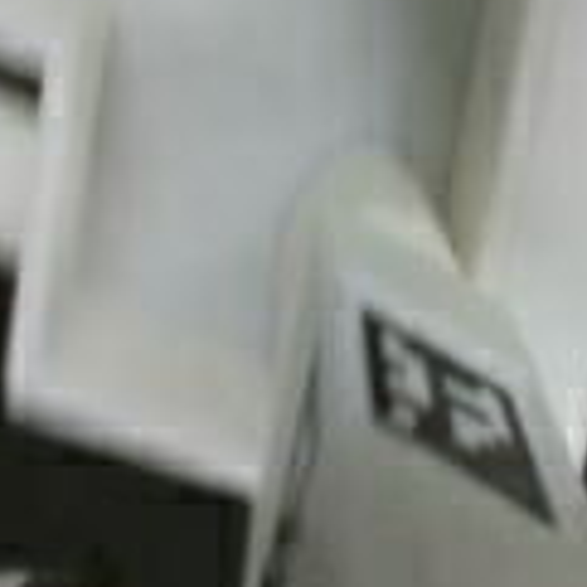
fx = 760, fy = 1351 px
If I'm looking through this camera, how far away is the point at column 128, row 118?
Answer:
14.6 cm.
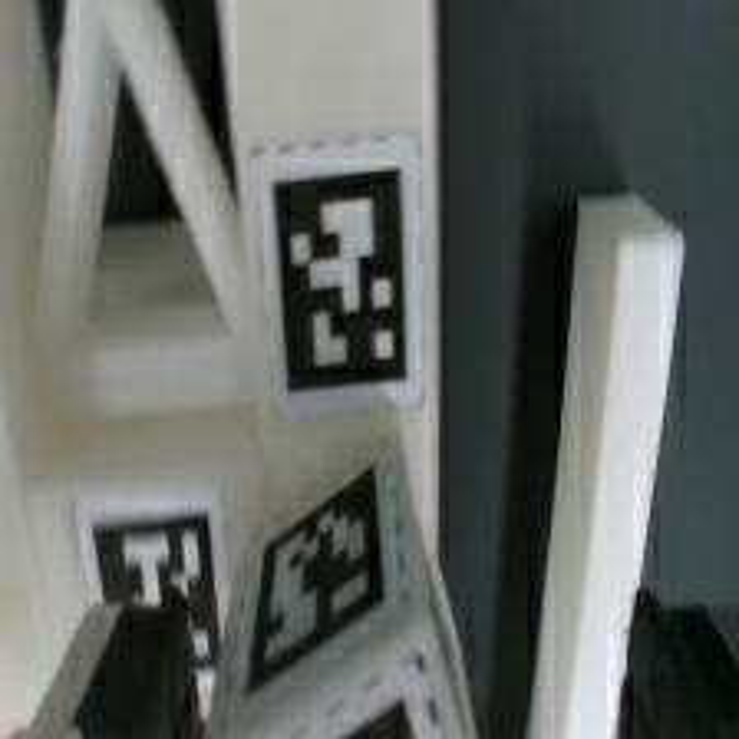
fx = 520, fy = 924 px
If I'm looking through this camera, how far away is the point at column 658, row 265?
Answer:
15.9 cm.
